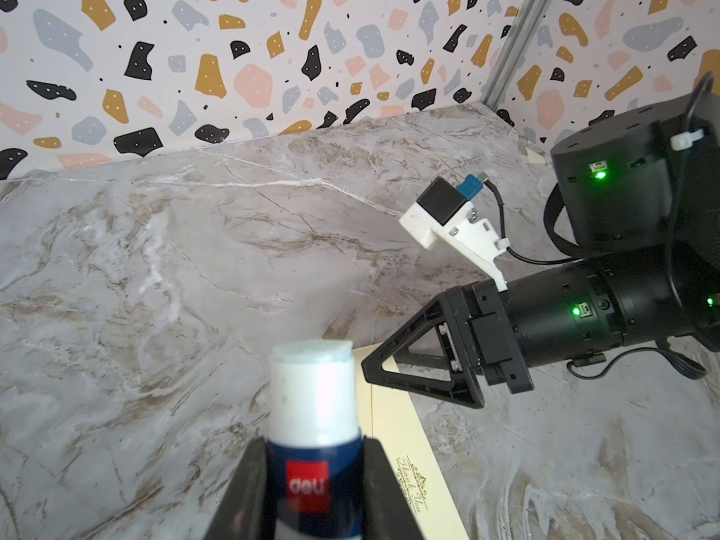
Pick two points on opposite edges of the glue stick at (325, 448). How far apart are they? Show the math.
Actual size ≈ 2.4 cm
Endpoints: (267, 450), (361, 447)
Apparent size = √((361 - 267)² + (450 - 447)²) = 94 px
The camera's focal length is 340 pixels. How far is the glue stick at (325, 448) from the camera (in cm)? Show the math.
Distance = focal length · actual size / apparent size = 340 · 2.4 / 94 = 8.7 cm
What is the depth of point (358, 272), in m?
0.38
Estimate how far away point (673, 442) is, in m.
0.31
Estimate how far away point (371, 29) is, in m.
0.51
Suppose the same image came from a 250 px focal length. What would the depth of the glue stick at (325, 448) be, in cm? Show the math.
Distance = focal length · actual size / apparent size = 250 · 2.4 / 94 = 6.4 cm
